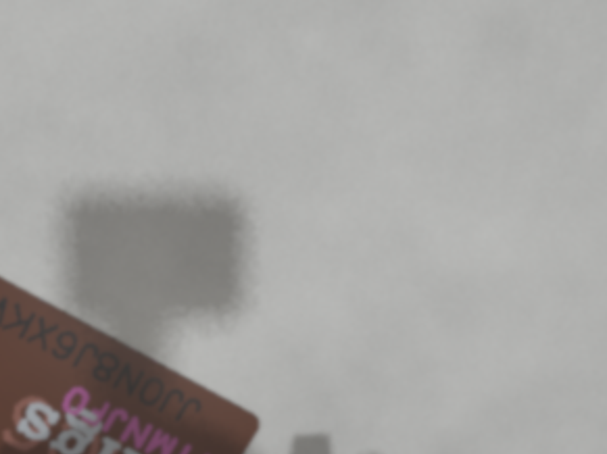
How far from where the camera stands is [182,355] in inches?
6.14

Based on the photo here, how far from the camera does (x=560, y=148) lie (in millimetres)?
164

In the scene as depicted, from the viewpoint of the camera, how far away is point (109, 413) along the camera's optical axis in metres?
0.154

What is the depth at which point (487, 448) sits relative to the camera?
0.559 ft

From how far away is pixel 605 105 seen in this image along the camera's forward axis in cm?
16.4

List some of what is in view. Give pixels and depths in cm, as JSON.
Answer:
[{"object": "card", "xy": [59, 421], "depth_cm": 15.3}]

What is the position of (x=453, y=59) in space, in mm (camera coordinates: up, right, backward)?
(39, 35, -158)

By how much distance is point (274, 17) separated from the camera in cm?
15.0

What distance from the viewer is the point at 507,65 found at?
0.160 metres

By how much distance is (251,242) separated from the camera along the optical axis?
155 mm
